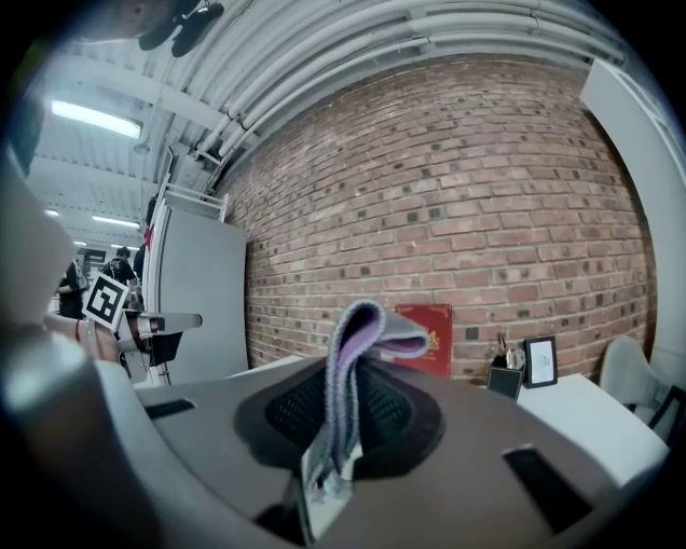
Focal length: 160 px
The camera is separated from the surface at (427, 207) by 0.526m.
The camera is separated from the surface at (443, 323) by 0.405m.
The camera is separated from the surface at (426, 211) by 0.527m.
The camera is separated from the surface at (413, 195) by 0.555m.
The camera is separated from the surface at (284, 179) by 0.974m.
